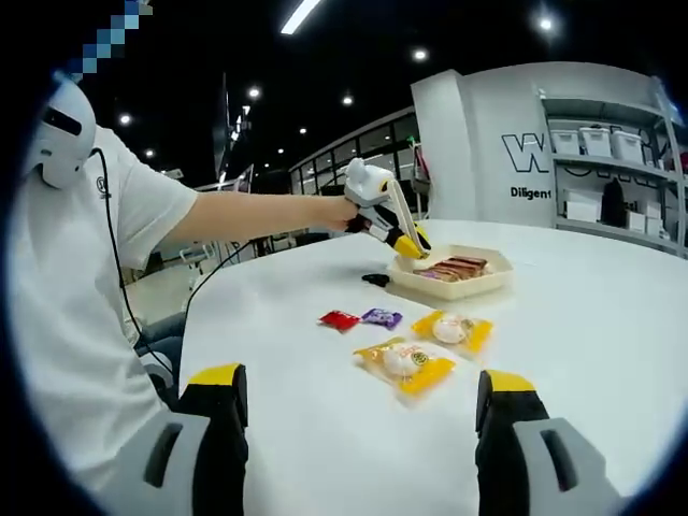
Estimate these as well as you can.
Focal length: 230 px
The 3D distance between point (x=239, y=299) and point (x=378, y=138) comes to 4180 millimeters.
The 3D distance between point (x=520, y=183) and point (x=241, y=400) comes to 2755 millimeters.
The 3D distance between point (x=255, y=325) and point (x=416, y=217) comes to 2658 millimeters.
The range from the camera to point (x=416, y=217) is 2695 millimeters.
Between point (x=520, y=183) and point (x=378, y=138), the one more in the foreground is point (x=520, y=183).
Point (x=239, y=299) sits 379 millimeters from the camera.
